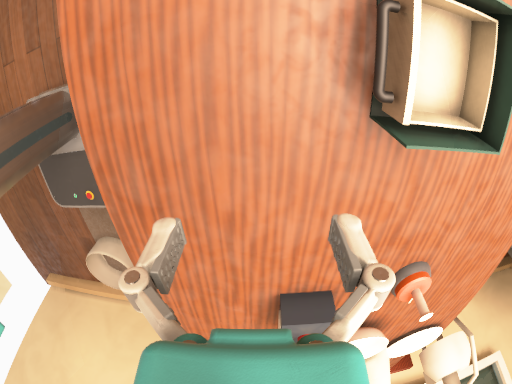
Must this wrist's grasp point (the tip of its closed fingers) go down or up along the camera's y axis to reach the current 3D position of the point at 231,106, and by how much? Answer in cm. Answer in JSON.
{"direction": "up", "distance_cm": 11.1}

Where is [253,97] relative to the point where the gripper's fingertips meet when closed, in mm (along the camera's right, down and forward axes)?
(-3, -119, 142)

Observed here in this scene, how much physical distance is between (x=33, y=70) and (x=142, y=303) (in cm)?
159.5

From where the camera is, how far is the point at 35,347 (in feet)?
4.20

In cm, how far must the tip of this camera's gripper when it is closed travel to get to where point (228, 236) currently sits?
26.1

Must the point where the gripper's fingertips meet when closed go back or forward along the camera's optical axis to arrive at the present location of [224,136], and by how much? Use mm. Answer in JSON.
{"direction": "forward", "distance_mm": 168}

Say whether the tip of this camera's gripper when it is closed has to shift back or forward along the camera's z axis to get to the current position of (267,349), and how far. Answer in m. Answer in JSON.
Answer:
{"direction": "back", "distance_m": 0.067}

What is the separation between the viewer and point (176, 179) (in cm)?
31.9

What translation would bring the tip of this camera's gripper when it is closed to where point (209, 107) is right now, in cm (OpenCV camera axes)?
(-5.1, -11.0, 14.9)

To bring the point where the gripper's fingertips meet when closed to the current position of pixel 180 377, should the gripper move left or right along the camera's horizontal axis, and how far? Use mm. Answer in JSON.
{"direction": "left", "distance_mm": 17}

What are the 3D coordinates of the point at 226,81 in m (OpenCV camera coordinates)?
(-0.031, -0.117, 0.251)

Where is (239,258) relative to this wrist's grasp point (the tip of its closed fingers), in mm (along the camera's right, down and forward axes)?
(-27, 90, 280)

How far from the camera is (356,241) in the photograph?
0.316 feet

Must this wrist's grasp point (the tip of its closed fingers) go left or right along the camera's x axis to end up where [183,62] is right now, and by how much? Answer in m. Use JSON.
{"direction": "left", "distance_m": 0.077}

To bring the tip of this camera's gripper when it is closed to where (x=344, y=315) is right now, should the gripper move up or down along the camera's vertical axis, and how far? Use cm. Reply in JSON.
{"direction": "down", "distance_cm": 2.2}

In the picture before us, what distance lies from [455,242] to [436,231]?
0.264 feet

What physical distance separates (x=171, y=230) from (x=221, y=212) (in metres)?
0.24

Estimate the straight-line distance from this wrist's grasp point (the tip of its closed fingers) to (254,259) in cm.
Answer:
29.5

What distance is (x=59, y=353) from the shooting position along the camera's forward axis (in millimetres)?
1305

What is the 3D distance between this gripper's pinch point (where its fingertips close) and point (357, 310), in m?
0.06
